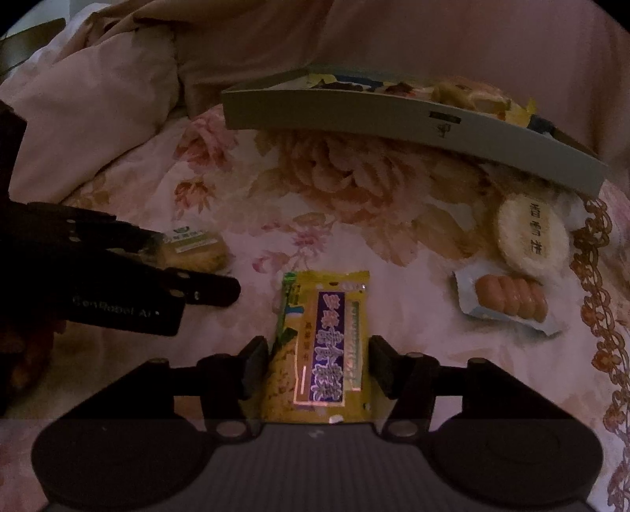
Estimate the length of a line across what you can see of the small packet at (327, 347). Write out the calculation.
Physical size ≈ 4.6 cm
Endpoints: (272, 347), (367, 347)
Apparent size = 367 - 272 = 95 px
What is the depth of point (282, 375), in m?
0.12
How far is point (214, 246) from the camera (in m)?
0.19
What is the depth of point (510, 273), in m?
0.19
